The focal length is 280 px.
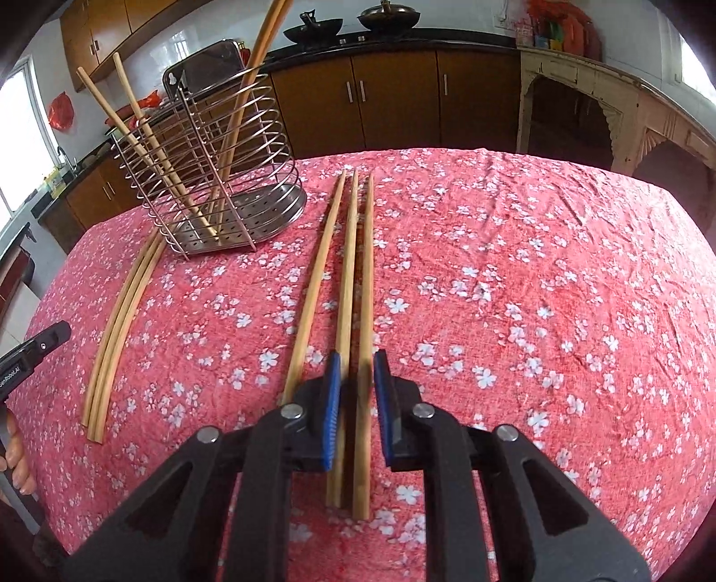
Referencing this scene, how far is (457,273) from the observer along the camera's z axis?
0.17m

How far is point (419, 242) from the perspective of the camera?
0.616ft

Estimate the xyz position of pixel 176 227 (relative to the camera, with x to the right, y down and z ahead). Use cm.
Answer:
(-18.3, -6.6, 23.1)

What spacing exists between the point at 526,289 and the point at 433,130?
4.223ft

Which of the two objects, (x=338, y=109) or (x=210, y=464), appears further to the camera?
(x=338, y=109)

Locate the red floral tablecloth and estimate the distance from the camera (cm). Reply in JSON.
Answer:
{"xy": [537, 314], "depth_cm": 13.6}

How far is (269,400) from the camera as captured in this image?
13.1 cm

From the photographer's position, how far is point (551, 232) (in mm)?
178

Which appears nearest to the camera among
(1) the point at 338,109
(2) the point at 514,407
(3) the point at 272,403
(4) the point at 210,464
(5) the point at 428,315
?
(4) the point at 210,464

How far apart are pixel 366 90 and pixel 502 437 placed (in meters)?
1.34

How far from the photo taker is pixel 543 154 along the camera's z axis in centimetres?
84.8

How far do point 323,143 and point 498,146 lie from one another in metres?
0.91

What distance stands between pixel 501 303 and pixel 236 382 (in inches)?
6.27

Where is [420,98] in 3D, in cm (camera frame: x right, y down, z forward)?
(29.0, -88.7, 100.8)

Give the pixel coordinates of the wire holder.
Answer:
(215,179)

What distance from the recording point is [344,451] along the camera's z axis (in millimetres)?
110

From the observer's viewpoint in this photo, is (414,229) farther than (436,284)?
Yes

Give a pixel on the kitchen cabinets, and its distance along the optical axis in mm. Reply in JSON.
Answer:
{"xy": [381, 90], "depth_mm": 993}

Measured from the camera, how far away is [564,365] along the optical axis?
11.4cm

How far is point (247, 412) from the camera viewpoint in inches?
5.00
